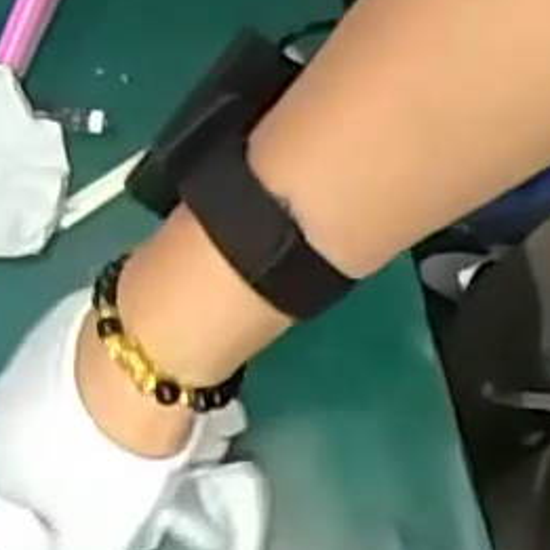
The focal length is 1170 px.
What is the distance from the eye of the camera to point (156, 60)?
595 mm

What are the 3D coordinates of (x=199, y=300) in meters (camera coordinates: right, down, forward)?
(-0.024, 0.008, 0.365)

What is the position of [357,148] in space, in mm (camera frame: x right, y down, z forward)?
(24, -37, 339)

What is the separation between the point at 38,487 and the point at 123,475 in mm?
35

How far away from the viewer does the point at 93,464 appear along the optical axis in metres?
0.377

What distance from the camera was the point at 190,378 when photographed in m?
0.355

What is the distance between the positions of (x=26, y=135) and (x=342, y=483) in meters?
0.209

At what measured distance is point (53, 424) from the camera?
0.374 meters

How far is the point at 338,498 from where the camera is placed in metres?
0.509

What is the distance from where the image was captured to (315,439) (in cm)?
51.3

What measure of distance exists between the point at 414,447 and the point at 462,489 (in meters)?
0.027

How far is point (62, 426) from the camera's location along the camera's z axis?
14.70 inches

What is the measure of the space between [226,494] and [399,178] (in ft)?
0.591

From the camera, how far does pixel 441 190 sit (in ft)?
1.147

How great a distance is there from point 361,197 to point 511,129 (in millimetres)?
48

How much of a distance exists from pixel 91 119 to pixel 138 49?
0.223 ft

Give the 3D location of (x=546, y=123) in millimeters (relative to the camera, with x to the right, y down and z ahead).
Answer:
(79, -44, 341)

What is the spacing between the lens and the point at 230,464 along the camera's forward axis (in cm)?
47.0
